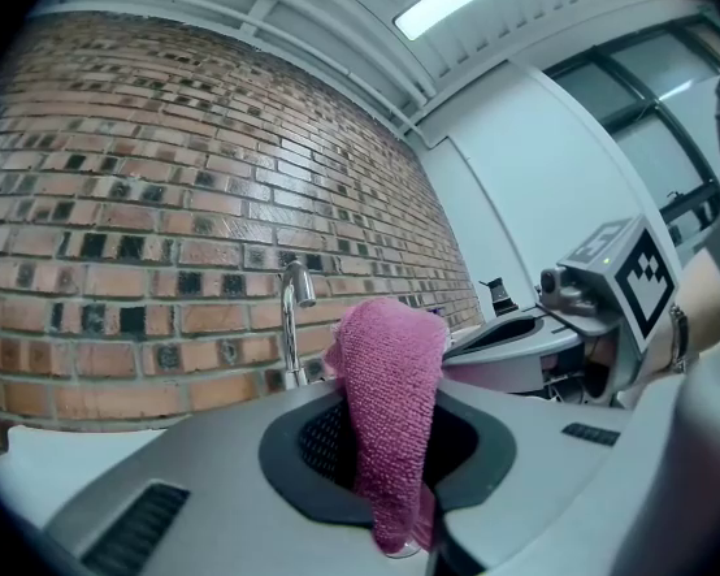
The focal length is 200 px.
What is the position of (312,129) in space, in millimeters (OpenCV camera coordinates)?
(-207, -643, 656)

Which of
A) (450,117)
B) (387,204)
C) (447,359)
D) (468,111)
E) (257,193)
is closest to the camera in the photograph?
(447,359)

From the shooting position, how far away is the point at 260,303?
1.212 feet

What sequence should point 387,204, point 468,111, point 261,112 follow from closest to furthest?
point 261,112
point 387,204
point 468,111

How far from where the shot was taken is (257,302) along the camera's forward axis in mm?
367

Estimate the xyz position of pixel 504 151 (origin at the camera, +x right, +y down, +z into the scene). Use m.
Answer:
(1.092, -1.047, 1.061)

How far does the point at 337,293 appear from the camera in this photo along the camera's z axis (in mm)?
504

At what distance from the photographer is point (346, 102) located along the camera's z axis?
3.262 feet

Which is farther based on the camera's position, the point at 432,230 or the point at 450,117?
the point at 450,117

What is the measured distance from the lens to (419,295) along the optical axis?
762 mm

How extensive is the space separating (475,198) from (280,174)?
4.657 ft

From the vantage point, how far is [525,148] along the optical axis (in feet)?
3.10

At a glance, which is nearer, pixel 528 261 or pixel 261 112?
pixel 261 112

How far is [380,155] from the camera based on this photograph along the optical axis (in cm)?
99.9

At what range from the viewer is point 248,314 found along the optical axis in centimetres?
34.8

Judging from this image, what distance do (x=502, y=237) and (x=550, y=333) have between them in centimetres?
143.5

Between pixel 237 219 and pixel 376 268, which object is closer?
pixel 237 219

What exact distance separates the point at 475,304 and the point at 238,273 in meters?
1.36

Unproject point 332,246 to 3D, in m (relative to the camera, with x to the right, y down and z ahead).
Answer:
(-0.079, -0.116, 0.541)

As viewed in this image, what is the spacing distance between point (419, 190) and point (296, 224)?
3.500 feet

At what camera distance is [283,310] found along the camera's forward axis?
0.32 metres

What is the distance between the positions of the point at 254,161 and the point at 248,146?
0.209 ft

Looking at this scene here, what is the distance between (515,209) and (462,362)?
1.51m
